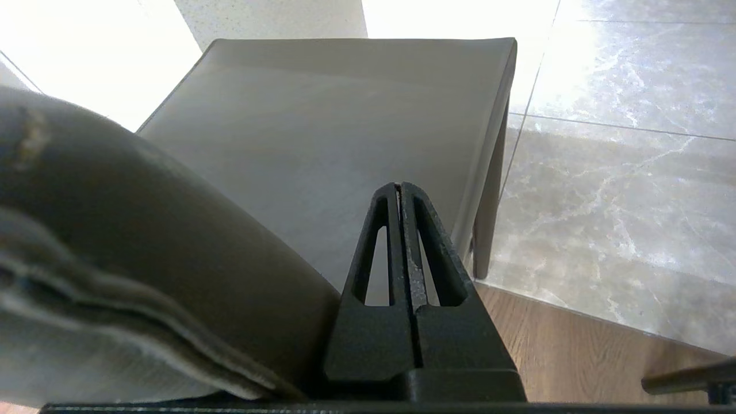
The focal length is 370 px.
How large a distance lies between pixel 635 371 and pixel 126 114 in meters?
1.900

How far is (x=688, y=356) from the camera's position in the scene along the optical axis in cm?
69.6

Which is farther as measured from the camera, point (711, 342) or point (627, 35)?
point (627, 35)

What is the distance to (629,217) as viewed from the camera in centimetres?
89.4

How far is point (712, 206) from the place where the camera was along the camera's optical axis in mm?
877

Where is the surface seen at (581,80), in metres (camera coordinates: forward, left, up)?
(1.242, -0.697, 0.427)

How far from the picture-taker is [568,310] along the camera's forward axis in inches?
30.88

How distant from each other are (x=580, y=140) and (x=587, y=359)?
24.93 inches

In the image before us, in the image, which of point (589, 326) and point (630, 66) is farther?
point (630, 66)

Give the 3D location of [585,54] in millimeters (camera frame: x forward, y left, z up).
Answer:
(1324, -758, 548)

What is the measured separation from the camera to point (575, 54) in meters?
1.333

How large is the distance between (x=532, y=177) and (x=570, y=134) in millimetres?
210

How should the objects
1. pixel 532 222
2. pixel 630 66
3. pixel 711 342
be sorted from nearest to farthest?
1. pixel 711 342
2. pixel 532 222
3. pixel 630 66

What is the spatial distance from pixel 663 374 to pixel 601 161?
0.553m

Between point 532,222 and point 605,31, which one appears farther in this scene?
point 605,31

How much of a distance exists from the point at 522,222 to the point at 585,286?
0.674 ft

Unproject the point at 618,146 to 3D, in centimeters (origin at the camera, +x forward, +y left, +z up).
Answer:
(103.8, -68.8, 17.0)

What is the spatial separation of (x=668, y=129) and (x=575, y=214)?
428 mm

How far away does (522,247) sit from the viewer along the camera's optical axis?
0.893 metres

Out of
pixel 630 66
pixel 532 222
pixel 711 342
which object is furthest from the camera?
pixel 630 66

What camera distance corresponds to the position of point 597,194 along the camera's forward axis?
0.952 m

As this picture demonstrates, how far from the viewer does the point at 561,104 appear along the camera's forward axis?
1182 mm

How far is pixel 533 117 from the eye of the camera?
3.830 ft
